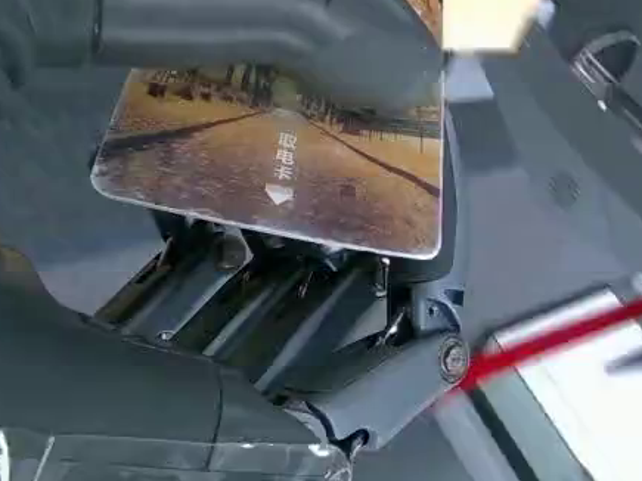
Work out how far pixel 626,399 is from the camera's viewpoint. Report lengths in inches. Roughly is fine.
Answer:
Around 120in.
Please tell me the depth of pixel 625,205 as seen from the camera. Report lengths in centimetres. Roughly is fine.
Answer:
Roughly 124cm.
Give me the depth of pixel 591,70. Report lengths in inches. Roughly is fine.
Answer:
Estimated at 73in.
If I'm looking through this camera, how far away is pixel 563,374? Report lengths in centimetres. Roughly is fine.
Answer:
Its depth is about 309cm.
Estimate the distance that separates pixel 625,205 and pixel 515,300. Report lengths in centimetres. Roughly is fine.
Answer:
My estimate is 204cm.
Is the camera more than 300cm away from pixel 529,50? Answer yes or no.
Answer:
no
